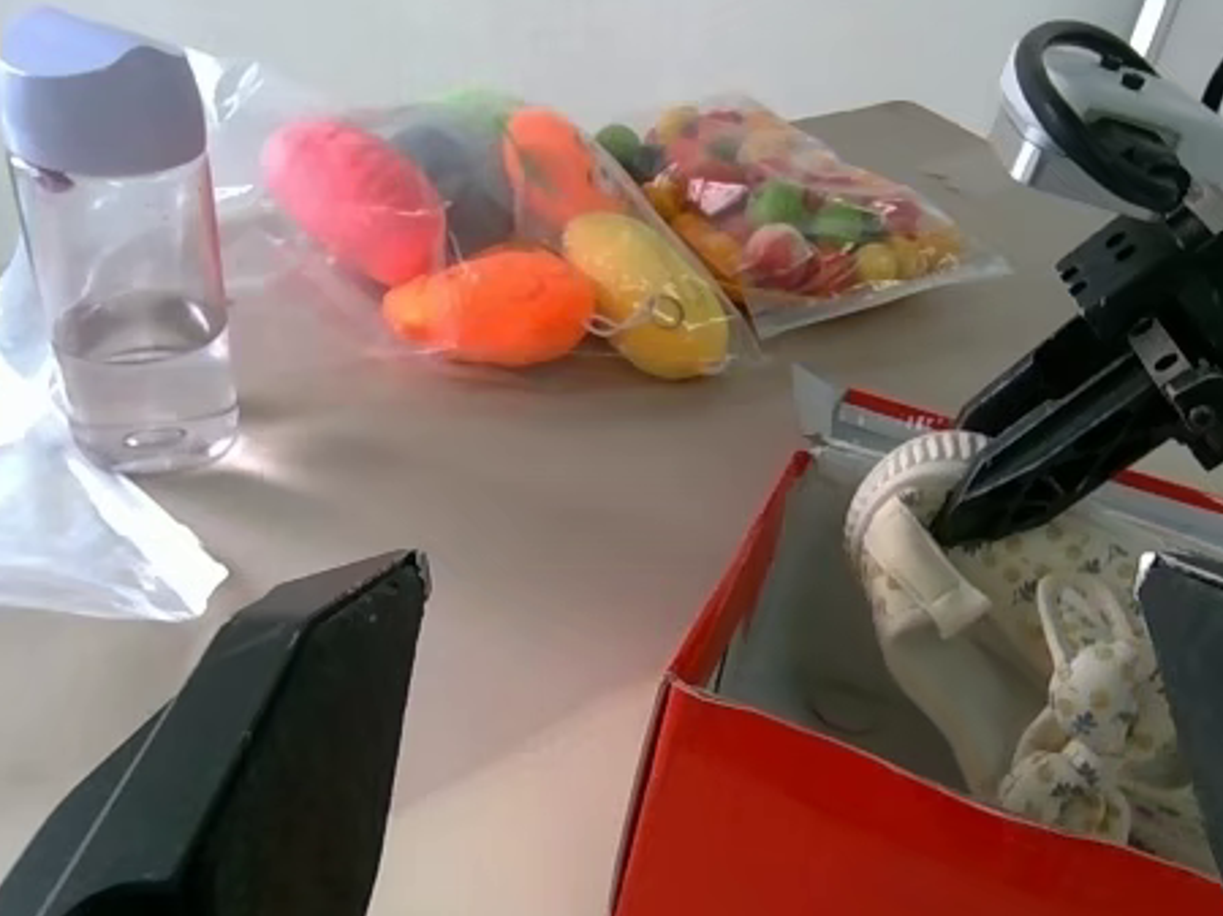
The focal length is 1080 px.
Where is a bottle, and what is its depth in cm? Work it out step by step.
Position in the image: (96, 101)
Opposite edges: (80, 19), (177, 468)
Apparent size = sqrt((177 - 80)**2 + (468 - 19)**2) = 459 px
Actual size ~ 13.2 cm
Distance from the camera = focal length * actual size / apparent size = 1080 * 13.2 / 459 = 31.1 cm
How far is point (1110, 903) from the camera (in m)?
0.186
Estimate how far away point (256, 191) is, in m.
0.398
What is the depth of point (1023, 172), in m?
0.236
